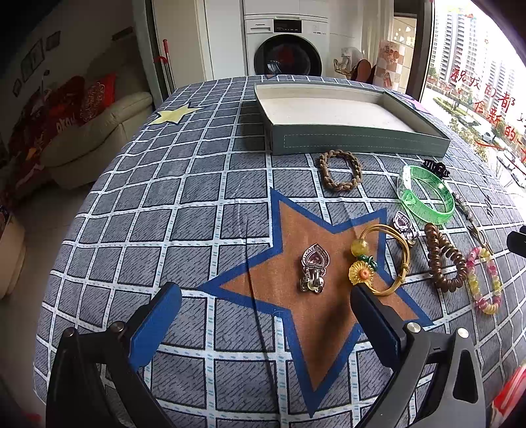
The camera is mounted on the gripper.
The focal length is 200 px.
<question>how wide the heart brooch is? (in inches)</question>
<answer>In reality, the heart brooch is 0.6 inches wide.</answer>
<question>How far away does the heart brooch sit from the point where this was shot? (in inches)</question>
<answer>The scene depth at the heart brooch is 4.9 inches.</answer>
